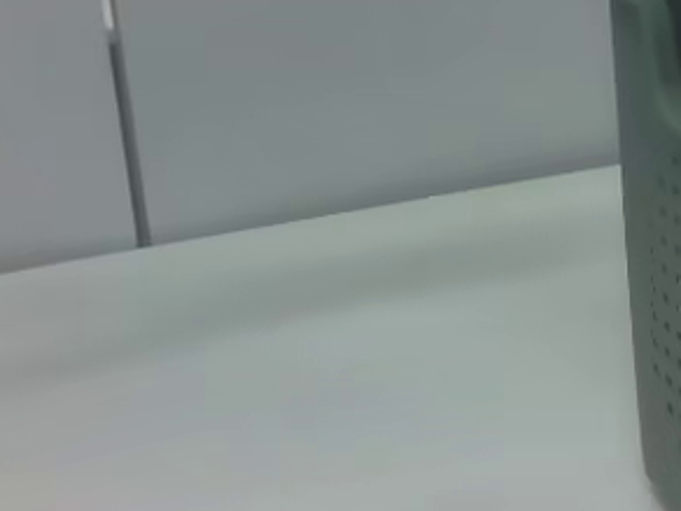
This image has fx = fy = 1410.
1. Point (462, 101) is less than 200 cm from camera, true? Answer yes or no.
Yes.
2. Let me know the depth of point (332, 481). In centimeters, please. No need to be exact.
That's 58 cm.
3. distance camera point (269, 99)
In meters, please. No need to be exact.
Its depth is about 0.88 m.
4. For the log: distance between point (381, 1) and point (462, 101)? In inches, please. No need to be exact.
About 4 in, straight-line.
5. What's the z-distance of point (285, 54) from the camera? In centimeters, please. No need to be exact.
Roughly 88 cm.
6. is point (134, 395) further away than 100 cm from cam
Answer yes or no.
No.
